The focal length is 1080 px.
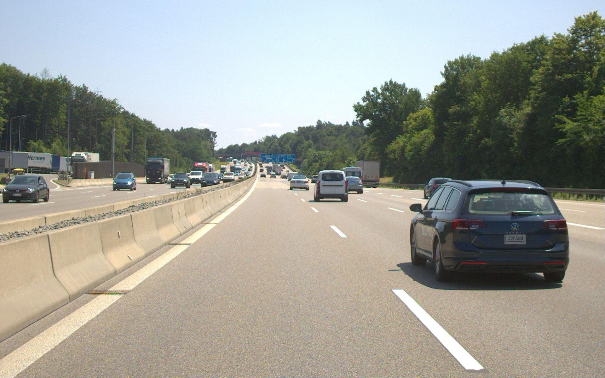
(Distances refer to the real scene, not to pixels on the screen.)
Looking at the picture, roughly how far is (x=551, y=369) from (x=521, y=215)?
204 inches

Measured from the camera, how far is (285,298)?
1349 centimetres

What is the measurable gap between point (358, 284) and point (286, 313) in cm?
337

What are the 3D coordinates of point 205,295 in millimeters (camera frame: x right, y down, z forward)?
(-1208, 1389, 13704)

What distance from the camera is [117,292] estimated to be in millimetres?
14037

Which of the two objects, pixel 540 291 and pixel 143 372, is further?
pixel 540 291

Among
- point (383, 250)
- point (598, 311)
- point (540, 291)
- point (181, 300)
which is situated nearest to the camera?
point (598, 311)

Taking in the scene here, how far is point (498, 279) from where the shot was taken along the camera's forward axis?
13.1 m

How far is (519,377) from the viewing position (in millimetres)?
8257

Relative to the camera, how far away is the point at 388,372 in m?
8.41

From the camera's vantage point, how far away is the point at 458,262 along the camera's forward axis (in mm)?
14159

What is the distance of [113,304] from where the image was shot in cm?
1276

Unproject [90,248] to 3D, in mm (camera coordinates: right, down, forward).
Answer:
(-2856, 852, 14712)

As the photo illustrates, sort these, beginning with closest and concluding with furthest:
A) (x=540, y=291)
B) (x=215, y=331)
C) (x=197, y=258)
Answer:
(x=215, y=331) → (x=540, y=291) → (x=197, y=258)

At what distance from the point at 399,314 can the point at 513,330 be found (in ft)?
5.15

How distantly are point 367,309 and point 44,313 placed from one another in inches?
144

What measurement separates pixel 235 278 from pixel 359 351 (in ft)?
21.7

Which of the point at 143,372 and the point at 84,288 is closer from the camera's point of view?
the point at 143,372

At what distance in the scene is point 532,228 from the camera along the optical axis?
13.0 metres

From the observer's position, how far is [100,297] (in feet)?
44.2

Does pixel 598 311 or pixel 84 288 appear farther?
pixel 84 288

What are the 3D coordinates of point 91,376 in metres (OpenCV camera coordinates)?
(-1.59, 1.45, 8.23)

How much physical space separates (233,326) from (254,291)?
329 cm
